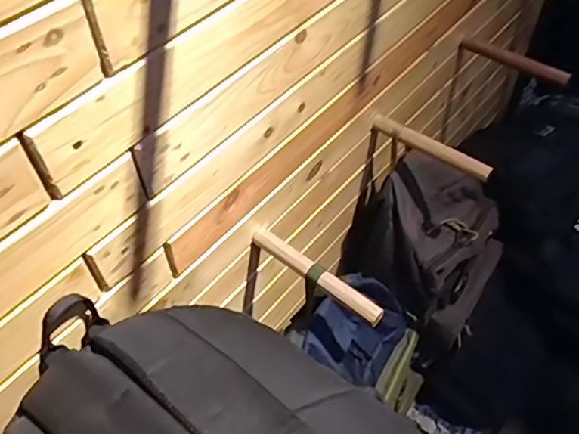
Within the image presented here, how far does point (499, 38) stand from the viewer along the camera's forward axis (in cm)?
139.0

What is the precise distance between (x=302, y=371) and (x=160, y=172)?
234mm

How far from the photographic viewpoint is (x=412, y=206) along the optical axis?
95.3 cm

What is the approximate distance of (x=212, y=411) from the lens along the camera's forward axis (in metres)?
0.429

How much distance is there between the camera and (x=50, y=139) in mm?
412

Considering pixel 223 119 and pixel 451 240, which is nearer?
pixel 223 119

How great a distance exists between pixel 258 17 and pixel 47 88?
23.4cm

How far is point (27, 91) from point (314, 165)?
0.503m

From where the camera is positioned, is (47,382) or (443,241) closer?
(47,382)

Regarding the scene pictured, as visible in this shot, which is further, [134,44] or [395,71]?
[395,71]

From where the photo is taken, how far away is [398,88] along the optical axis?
1.033 m

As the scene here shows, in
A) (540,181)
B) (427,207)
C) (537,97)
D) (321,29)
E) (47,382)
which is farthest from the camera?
(537,97)

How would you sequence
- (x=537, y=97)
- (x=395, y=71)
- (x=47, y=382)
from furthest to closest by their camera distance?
(x=537, y=97) → (x=395, y=71) → (x=47, y=382)

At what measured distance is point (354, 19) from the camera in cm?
67.9

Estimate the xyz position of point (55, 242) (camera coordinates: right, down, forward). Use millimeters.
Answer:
(-206, 22, 477)

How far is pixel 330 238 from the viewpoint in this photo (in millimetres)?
1050

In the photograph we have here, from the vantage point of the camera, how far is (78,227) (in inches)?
19.16

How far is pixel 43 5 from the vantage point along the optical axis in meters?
0.355

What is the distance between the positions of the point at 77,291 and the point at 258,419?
0.218 metres

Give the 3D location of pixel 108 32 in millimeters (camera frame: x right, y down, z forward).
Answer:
(-135, -138, 406)

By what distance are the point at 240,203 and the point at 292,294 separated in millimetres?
367

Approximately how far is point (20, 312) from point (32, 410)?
0.283 ft

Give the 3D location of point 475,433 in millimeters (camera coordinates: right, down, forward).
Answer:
(471, 548, 1372)
